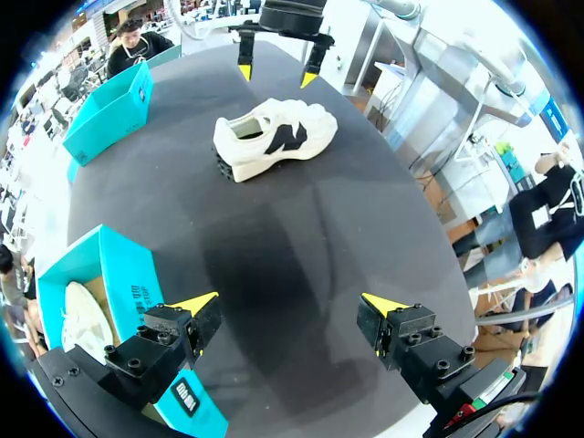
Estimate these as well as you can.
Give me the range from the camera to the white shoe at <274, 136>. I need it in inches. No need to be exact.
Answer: 12in
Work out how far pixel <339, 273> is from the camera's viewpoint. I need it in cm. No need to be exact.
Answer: 33cm
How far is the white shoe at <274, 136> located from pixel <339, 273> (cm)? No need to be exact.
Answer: 27cm
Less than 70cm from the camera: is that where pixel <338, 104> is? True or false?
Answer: true
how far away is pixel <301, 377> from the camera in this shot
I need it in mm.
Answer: 252mm
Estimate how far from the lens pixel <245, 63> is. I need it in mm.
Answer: 209mm
